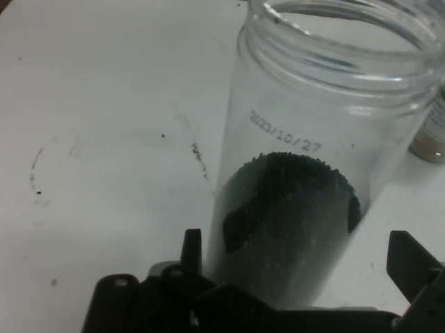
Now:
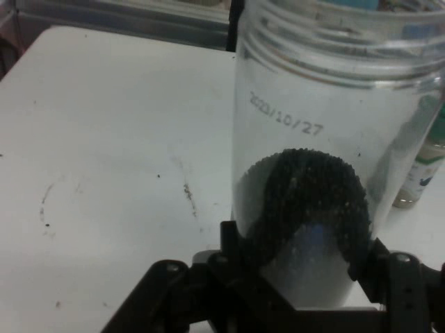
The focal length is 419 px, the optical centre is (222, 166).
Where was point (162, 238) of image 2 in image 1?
[170, 204]
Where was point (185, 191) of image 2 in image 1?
[194, 151]
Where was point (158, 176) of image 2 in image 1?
[163, 136]
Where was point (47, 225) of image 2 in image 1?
[39, 192]
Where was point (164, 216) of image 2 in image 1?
[171, 180]
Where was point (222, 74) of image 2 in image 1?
[228, 23]
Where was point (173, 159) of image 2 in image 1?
[178, 117]
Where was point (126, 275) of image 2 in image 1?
[132, 246]
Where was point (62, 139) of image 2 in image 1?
[53, 98]
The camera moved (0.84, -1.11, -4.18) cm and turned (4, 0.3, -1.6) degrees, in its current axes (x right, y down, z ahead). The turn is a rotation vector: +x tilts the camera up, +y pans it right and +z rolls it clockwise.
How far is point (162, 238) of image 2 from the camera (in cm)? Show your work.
Match in image 1: (170, 204)
Lens distortion: small
With the camera's turn undone = (170, 204) rotated by (-4, -0.3, 1.6) degrees = (166, 232)
Disparity in y = 232 - 238 = -6 px, too small to triangulate
Estimated depth ~ 32.9 cm
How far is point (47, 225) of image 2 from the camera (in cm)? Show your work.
Match in image 1: (39, 192)
Lens distortion: small
With the camera's turn undone = (39, 192) rotated by (-4, -0.3, 1.6) degrees = (34, 216)
Disparity in x = 34 - 47 = -13 px
Pixels from centre = 34 - 222 = -188 px
Depth = (focal length * move right - pixels from centre * move ahead) / disparity = (419 * 0.84 - (-188) * (-4.18)) / (-13) = (351.96 - 785.84) / (-13) = -433.88 / (-13) = 33.4 cm
